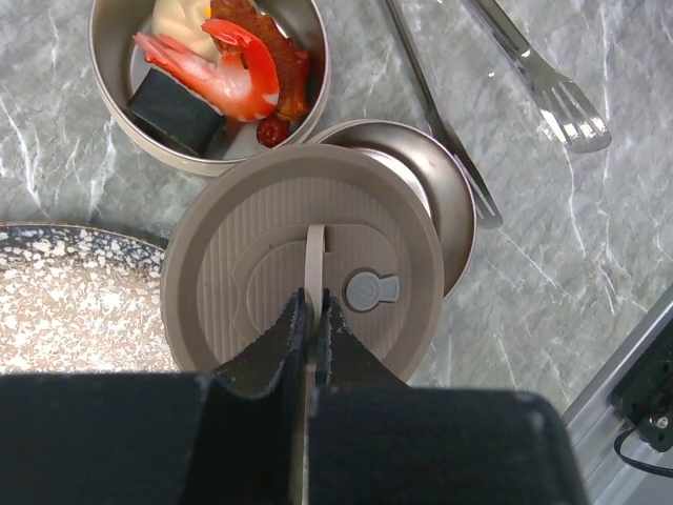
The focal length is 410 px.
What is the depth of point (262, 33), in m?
0.199
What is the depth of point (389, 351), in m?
0.175
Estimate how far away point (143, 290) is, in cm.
23.4
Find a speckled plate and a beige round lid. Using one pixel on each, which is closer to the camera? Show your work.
Speckled plate: at (80, 310), depth ~ 23.0 cm
Beige round lid: at (232, 273), depth ~ 15.6 cm
Compare the depths: 15.6 < 23.0
Answer: beige round lid
